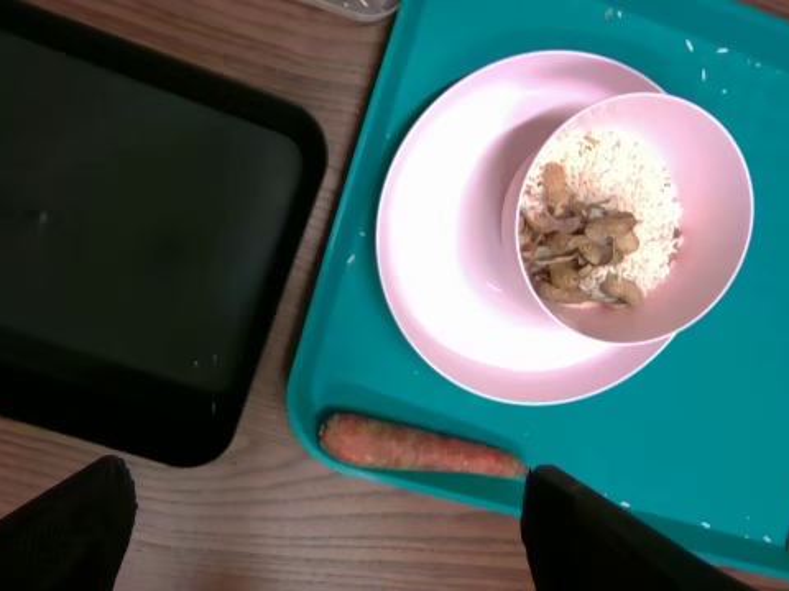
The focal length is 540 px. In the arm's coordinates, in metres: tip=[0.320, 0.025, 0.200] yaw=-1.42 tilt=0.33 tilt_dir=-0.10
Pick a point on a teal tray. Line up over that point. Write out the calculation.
Teal tray: pixel (687, 442)
Where the gripper would land: (297, 308)
Gap right in the picture ≈ 0.242 m
Gap up in the picture ≈ -0.084 m
Picture right, in the arm's axes = (cos(yaw), sin(yaw)) = (cos(-1.42), sin(-1.42)) = (0.150, -0.989)
Picture up, in the arm's axes = (-sin(yaw), cos(yaw)) = (0.989, 0.150)
Move = gap right · picture right + gap up · picture up = 0.242 · (0.150, -0.989) + (-0.084) · (0.989, 0.150) = (-0.047, -0.252) m
Goal = tip + move = (0.320, 0.025) + (-0.047, -0.252) = (0.273, -0.227) m
Distance to move = √((-0.047)² + (-0.252)²) = 0.256 m
Lined up before moving (within 0.02 m)? 0.256 ≥ 0.02, so no
